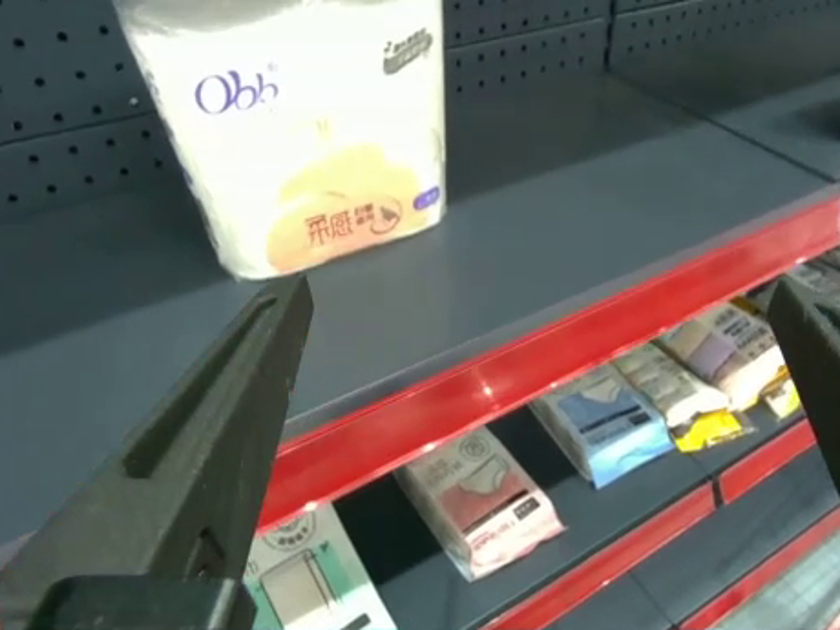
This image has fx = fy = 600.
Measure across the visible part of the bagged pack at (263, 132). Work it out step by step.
True span ≈ 16.2 cm
Opposite edges: (168, 132), (442, 132)
Span in the image = 442 - 168 = 274 px
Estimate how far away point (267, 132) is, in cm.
33.4
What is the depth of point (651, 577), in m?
1.060
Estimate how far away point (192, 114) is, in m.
0.316
